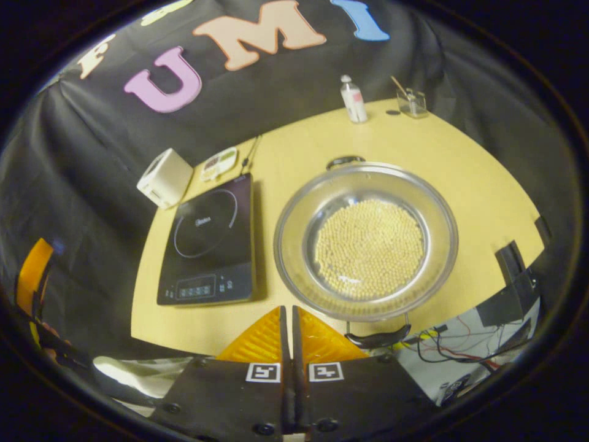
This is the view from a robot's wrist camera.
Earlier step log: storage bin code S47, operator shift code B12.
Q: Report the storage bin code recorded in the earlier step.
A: The storage bin code was S47.
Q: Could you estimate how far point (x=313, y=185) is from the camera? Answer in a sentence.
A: In this image, the depth of point (x=313, y=185) is roughly 13.6 inches.
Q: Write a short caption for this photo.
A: Robot gripper facing a cooking setup
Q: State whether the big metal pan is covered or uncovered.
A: The big metal pan is uncovered.
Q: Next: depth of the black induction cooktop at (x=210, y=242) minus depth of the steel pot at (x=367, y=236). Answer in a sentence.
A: From the camera, the black induction cooktop at (x=210, y=242) is more distant than the steel pot at (x=367, y=236) by 2.6 inches.
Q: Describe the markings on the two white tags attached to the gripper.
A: Each tag has a black-and-white square pattern, like a printed fiducial marker.
